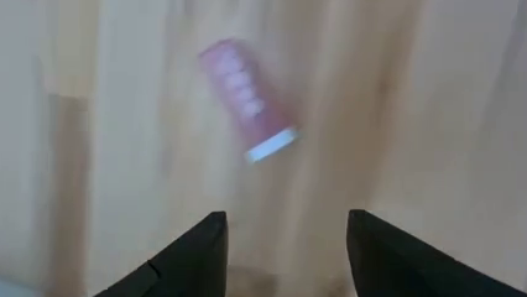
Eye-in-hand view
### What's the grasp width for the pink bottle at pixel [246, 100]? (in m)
Maybe 0.029 m.

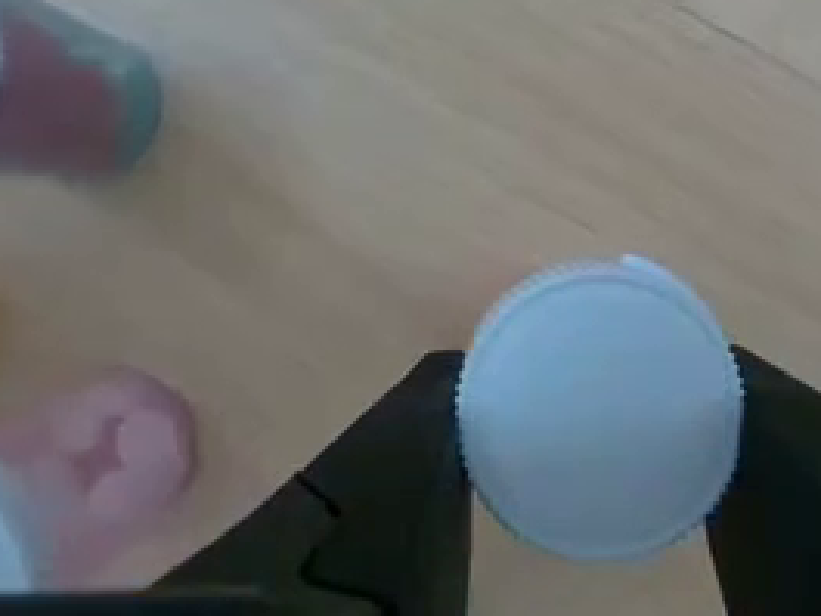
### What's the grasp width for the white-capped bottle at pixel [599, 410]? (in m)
Maybe 0.025 m.

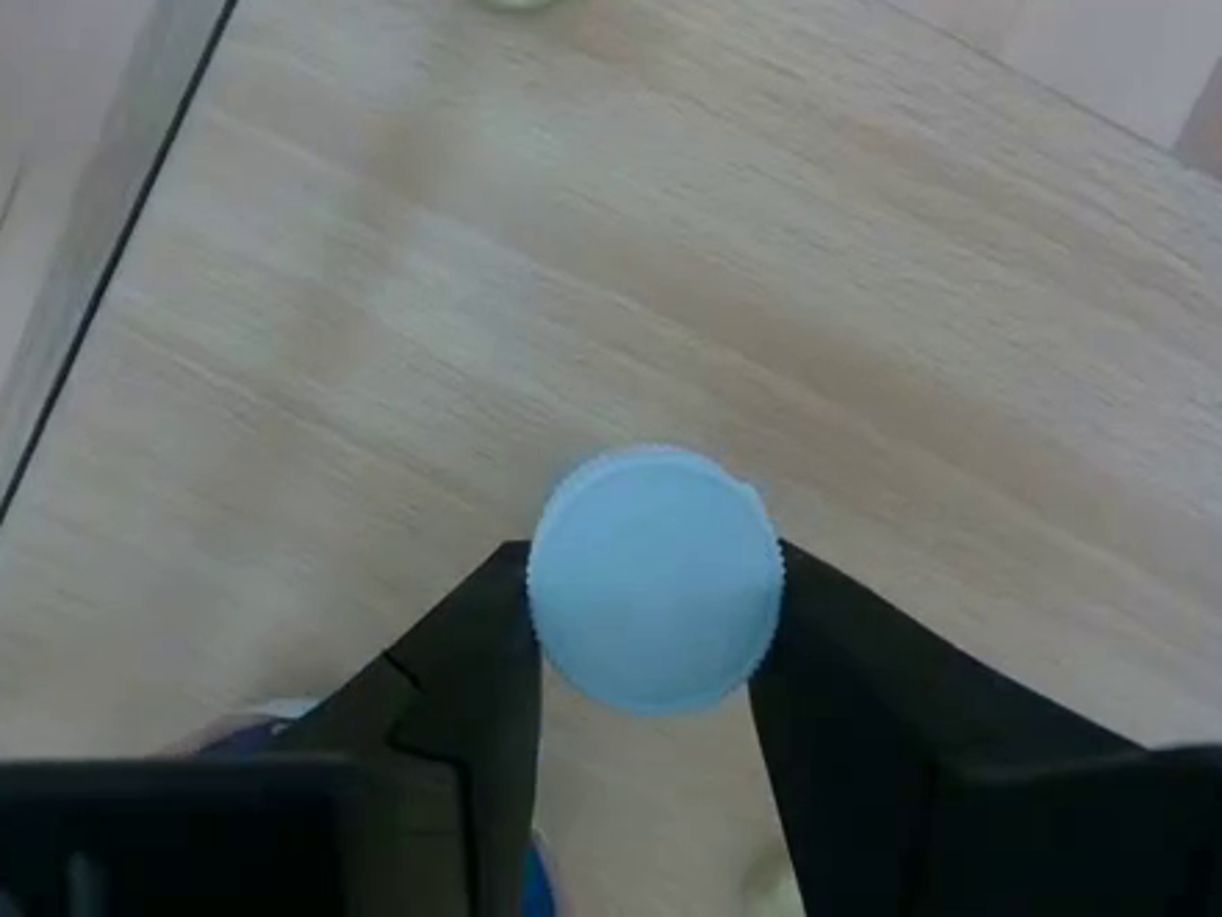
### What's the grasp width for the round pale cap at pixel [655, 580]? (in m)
Maybe 0.026 m.

